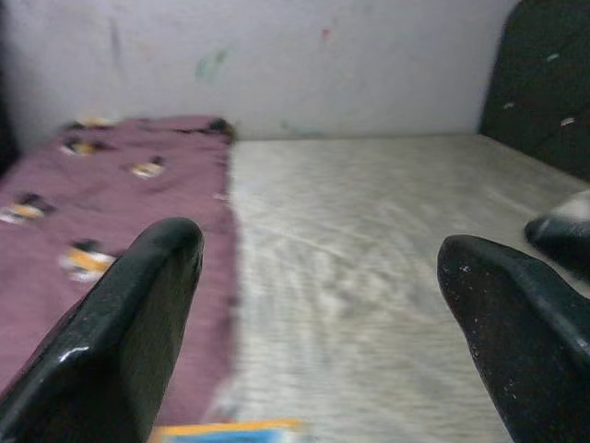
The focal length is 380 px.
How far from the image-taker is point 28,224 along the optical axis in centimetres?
81.9

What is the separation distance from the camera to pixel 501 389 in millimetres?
75

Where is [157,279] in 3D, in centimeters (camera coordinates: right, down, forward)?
(-2.6, 1.1, 7.1)

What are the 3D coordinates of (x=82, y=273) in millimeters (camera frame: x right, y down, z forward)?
(-386, 94, 672)

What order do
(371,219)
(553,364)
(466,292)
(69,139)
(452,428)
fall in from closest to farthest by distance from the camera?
(553,364)
(466,292)
(452,428)
(371,219)
(69,139)

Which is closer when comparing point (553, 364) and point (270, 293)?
point (553, 364)

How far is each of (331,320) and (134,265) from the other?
571 millimetres

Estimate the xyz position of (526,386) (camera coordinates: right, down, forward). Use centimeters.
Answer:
(4.1, 3.0, 6.8)

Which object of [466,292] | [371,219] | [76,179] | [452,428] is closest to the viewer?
[466,292]

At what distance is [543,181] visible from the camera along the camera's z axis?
1.179m

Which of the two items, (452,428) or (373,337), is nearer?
(452,428)

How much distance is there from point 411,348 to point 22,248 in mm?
747

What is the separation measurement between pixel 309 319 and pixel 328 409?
0.525ft

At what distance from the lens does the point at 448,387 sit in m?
0.509

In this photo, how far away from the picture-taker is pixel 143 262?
0.073m

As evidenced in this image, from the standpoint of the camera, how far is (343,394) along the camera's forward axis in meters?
0.495

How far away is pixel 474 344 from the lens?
0.085m

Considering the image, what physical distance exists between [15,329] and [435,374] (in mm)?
612

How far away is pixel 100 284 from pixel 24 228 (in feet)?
3.028

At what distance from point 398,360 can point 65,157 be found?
1.097 m

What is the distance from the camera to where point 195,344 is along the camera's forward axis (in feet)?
1.703

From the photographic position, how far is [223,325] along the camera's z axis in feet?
1.838
